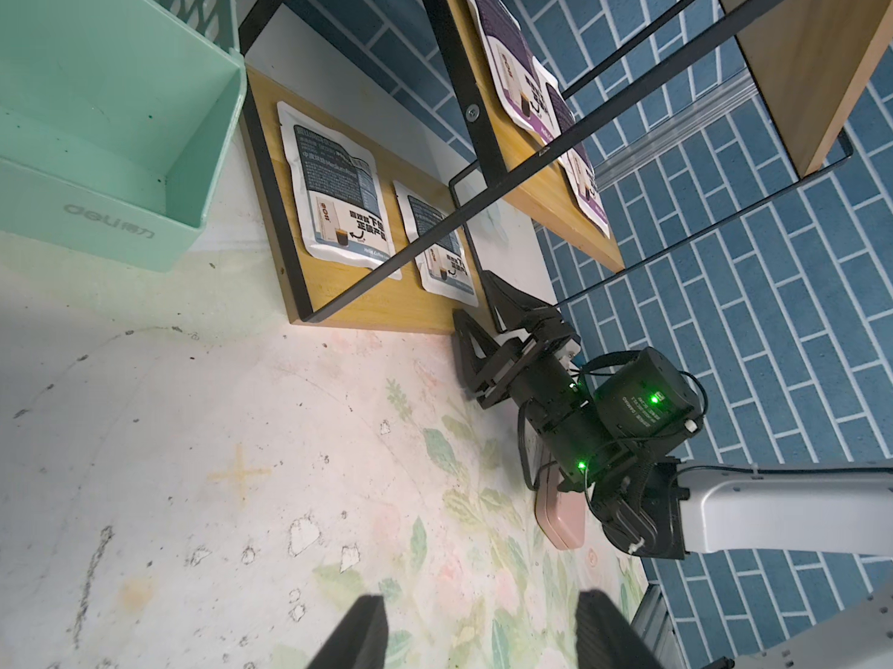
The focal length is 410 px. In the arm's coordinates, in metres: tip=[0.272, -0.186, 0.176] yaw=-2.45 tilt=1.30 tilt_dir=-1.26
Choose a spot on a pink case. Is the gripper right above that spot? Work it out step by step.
Pink case: at (560, 509)
Where the gripper would land: (172, 641)
Error right in the picture ≈ 0.325 m
Error up in the picture ≈ 0.134 m
Picture right, in the arm's axes = (cos(yaw), sin(yaw)) = (cos(-2.45), sin(-2.45)) = (-0.770, -0.638)
Picture up, in the arm's axes = (-sin(yaw), cos(yaw)) = (0.638, -0.770)
Move = error right × picture right + error up × picture up = 0.325 × (-0.770, -0.638) + 0.134 × (0.638, -0.770) = (-0.165, -0.311) m
New position = tip + move = (0.272, -0.186) + (-0.165, -0.311) = (0.107, -0.497) m
Distance to move = √((-0.165)² + (-0.311)²) = 0.352 m
Lined up (within 0.02 m)? 0.352 ≥ 0.02, so no
